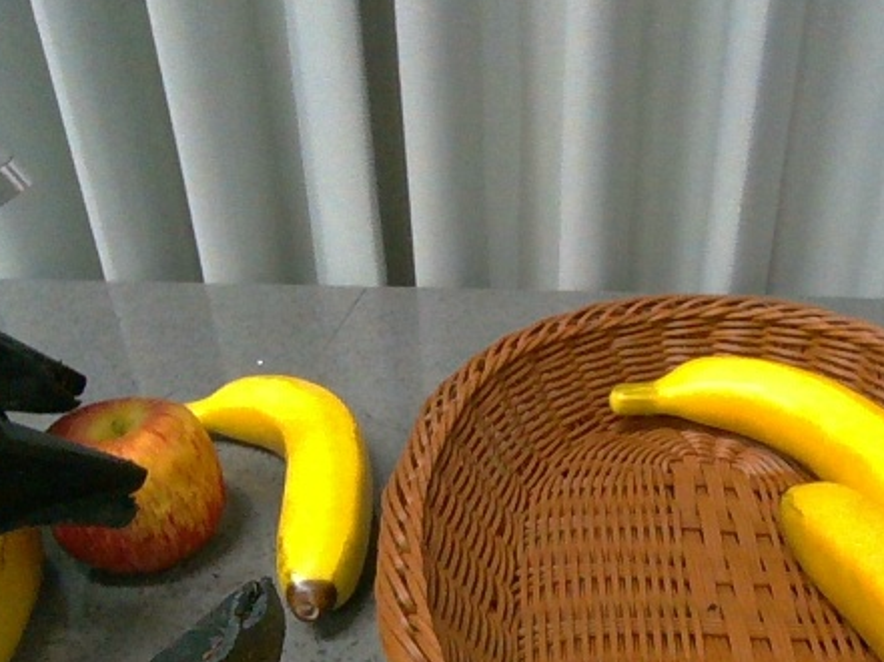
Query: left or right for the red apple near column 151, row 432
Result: left
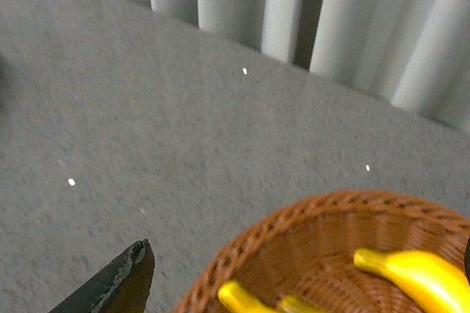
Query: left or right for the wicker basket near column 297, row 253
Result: right
